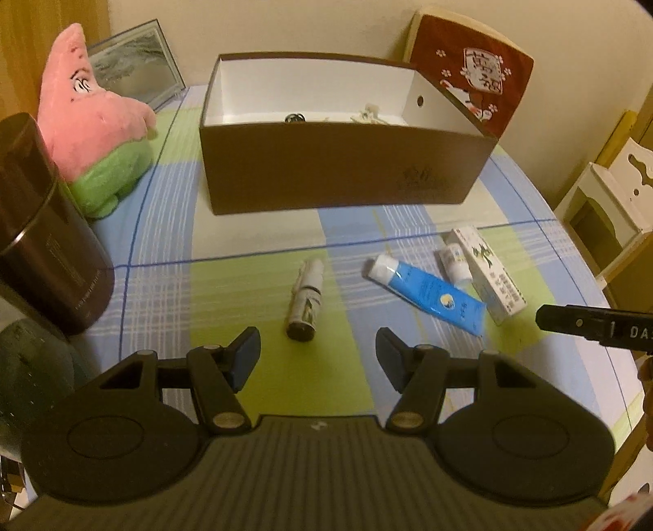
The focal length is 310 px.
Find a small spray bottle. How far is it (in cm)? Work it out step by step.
Pixel: (305, 300)
Edges: (291, 296), (321, 302)
Span in the image = √((321 − 291)² + (302 − 296)²) = 31 px
True span ≈ 2.9 cm
Depth = focal length × true span / span in the image = 310 × 2.9 / 31 = 29.0 cm
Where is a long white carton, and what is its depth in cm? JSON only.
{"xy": [488, 275], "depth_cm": 30.3}
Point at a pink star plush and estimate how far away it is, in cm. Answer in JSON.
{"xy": [96, 131], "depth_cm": 23.6}
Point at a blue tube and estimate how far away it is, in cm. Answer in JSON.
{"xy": [429, 294], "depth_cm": 29.2}
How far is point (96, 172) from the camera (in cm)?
25.4
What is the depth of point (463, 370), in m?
0.085
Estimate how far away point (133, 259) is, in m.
0.288
